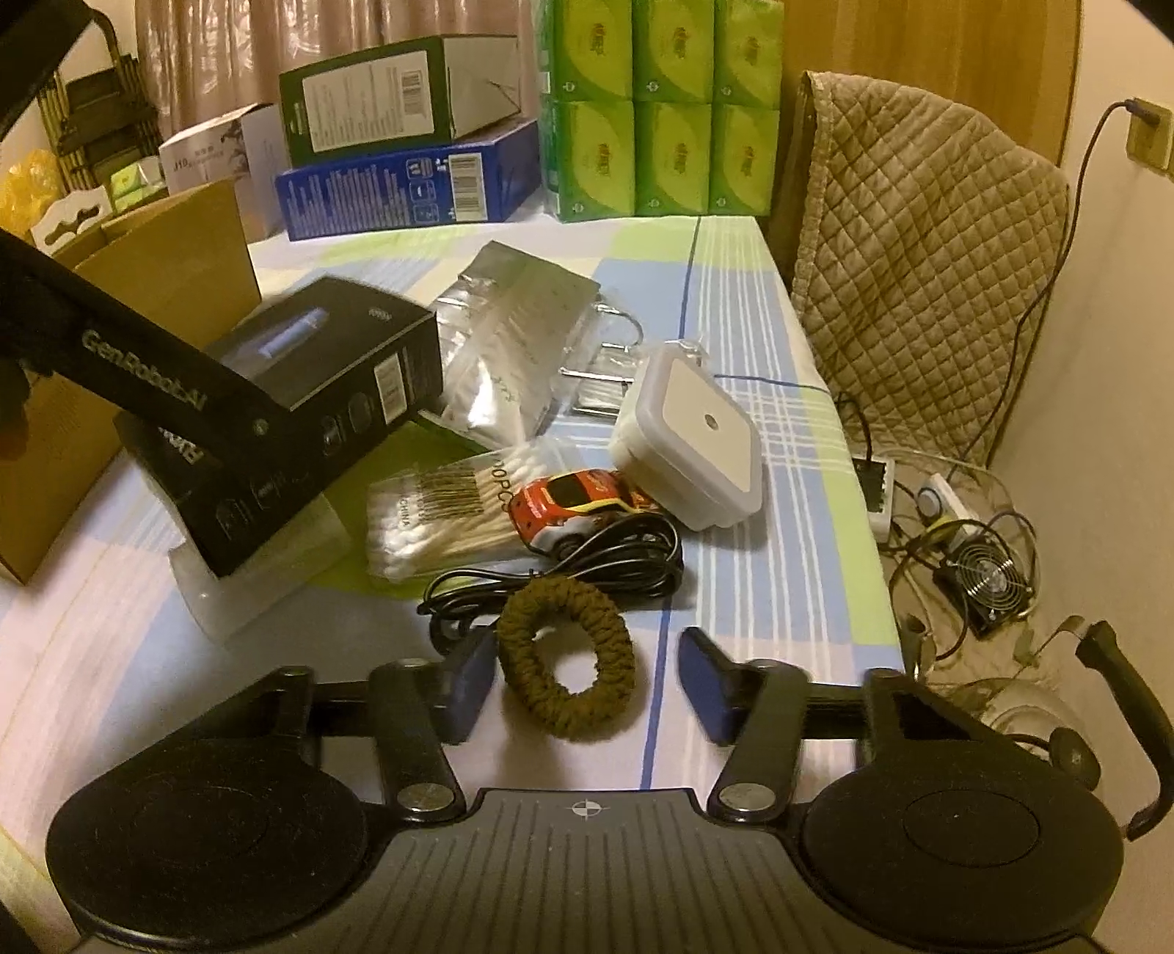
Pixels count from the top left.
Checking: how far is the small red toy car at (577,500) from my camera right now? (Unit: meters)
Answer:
0.198 meters
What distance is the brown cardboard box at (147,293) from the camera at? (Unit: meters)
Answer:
0.284 meters
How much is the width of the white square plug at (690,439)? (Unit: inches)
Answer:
2.8 inches
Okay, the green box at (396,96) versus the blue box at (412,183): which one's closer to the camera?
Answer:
the green box
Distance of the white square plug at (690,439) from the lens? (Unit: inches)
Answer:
8.1 inches
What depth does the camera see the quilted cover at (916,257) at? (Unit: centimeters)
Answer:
56.4 centimeters
